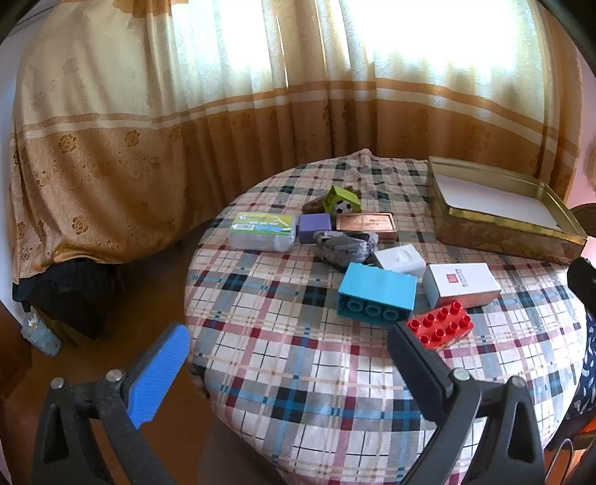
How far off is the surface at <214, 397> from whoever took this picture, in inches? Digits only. 5.6
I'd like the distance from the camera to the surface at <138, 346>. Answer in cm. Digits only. 80.0
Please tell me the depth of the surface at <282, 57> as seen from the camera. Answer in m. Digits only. 0.636
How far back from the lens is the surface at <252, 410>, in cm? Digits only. 13.1
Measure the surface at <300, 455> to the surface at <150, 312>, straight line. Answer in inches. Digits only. 43.8
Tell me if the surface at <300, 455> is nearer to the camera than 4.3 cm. nope
